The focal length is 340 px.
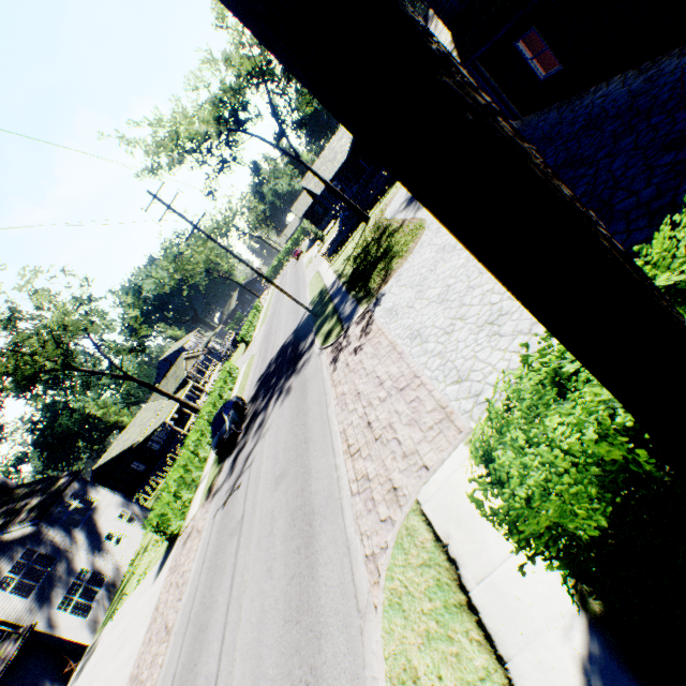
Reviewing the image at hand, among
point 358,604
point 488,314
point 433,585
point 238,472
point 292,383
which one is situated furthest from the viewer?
point 292,383

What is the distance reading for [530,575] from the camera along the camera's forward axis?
4262 millimetres

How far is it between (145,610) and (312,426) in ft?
41.8

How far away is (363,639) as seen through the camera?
5.71 metres

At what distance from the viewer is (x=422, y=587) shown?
5316 millimetres

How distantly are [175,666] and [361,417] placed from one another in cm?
951

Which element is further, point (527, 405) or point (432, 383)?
point (432, 383)

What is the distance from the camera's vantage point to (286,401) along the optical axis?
17.4m

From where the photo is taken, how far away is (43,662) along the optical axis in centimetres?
1953

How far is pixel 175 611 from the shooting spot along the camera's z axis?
42.3ft

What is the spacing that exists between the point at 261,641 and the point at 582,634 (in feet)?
23.7

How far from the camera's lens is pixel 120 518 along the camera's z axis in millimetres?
27828

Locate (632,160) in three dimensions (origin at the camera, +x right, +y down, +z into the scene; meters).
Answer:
(6.19, -3.90, 7.32)

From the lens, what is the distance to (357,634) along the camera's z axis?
19.3 feet

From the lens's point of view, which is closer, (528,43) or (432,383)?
(432,383)

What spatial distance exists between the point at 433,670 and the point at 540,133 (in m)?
14.8

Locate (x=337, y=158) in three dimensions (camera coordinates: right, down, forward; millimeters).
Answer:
(-588, -18446, 34219)

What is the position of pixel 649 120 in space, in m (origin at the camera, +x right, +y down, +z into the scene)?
(6.83, -4.97, 7.66)

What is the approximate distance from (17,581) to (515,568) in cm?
2966

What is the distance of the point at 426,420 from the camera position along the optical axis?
25.3 feet

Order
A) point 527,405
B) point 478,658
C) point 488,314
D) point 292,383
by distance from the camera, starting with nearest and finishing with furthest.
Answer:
point 527,405
point 478,658
point 488,314
point 292,383

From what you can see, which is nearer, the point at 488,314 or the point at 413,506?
the point at 413,506

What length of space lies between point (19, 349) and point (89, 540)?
625 inches
